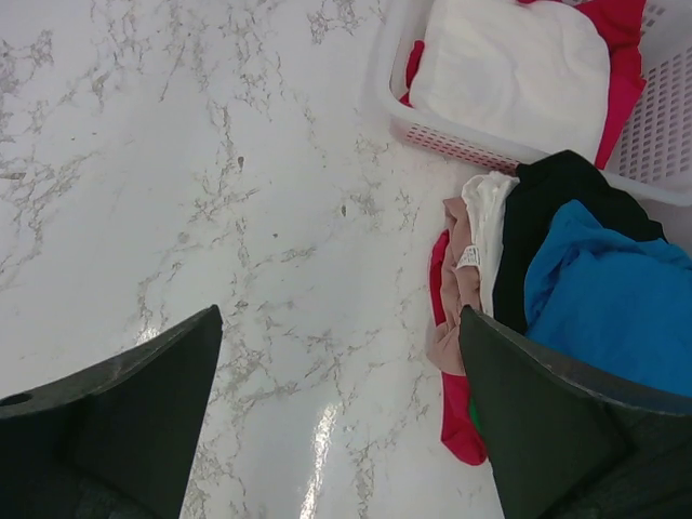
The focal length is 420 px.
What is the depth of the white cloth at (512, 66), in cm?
48.0
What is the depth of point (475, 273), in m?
0.41
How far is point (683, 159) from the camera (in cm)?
43.9
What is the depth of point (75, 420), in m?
0.07
